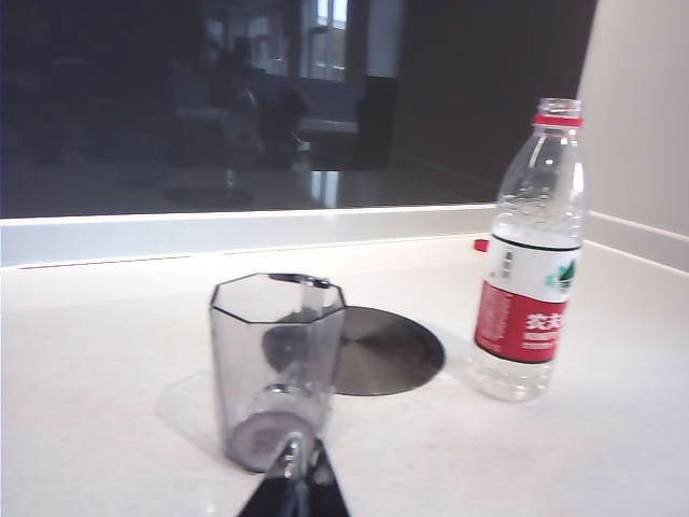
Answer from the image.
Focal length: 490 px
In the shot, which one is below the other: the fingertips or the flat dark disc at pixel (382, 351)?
the fingertips

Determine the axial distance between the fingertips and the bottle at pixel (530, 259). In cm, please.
24.4 centimetres

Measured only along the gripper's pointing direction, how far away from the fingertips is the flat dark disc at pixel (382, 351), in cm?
28.3 centimetres

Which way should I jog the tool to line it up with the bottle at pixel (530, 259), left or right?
right

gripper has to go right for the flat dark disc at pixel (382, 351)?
yes

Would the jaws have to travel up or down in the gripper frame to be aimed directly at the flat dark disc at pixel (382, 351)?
down

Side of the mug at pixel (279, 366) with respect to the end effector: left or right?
left

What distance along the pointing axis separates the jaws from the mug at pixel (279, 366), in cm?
14.1 centimetres

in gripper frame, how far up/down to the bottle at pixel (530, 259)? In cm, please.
down 9.0 centimetres

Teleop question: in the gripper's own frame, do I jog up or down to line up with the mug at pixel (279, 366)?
down

